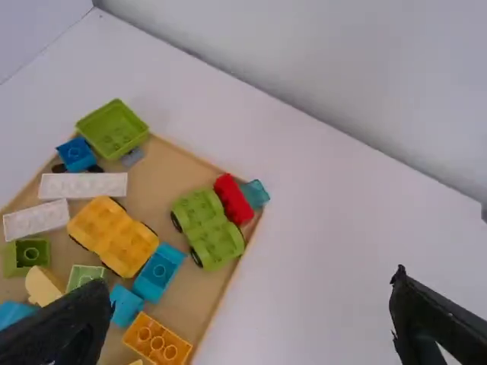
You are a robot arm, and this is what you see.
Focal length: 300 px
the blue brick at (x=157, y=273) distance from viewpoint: 327 mm.
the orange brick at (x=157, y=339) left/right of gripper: Left.
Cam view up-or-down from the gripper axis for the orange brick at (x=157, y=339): Down.
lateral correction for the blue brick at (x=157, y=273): Left.
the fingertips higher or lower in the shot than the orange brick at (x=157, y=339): Higher.
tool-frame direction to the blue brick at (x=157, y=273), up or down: Down.
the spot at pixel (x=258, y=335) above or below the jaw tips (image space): Below.
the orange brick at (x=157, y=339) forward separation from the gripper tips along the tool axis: 132 mm.
